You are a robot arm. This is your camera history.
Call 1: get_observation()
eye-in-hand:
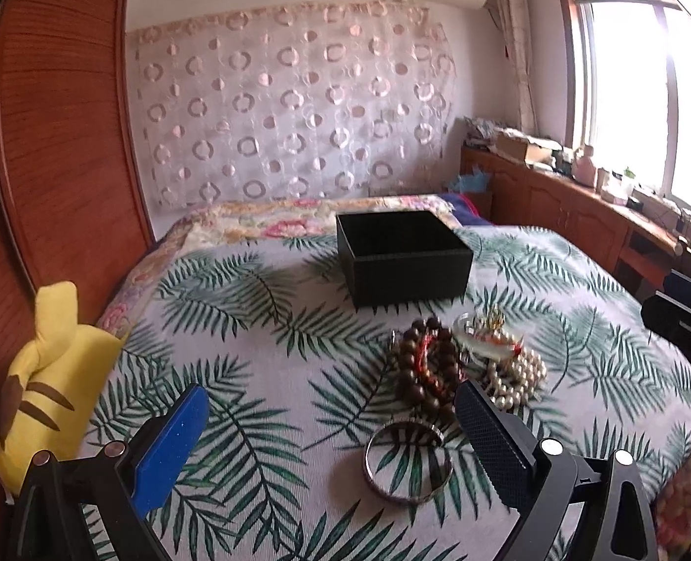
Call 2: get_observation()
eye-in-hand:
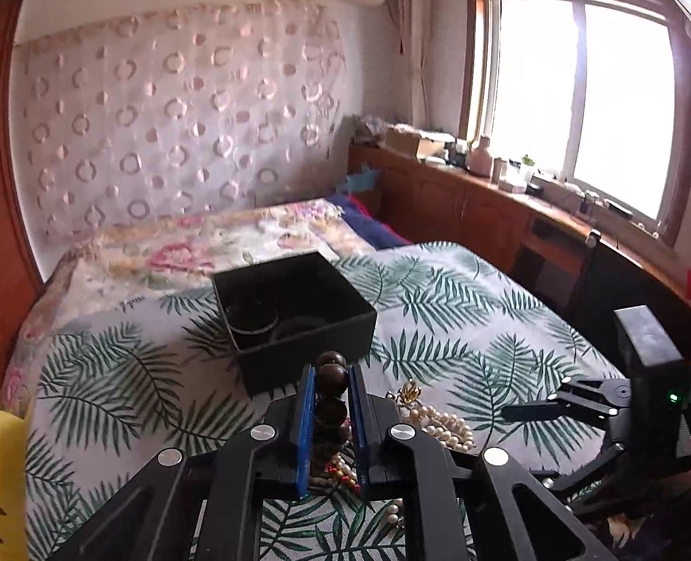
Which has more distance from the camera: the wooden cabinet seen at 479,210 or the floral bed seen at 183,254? the wooden cabinet
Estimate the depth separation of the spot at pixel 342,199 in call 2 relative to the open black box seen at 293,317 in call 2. 1289 mm
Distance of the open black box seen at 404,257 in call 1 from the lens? 285 mm
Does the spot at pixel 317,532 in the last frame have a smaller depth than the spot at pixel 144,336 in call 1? yes
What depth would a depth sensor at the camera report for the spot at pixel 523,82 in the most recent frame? 1384 mm
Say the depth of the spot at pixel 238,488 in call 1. 153 mm
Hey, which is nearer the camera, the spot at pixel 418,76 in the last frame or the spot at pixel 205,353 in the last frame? the spot at pixel 205,353 in the last frame
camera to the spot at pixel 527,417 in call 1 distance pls 190 mm
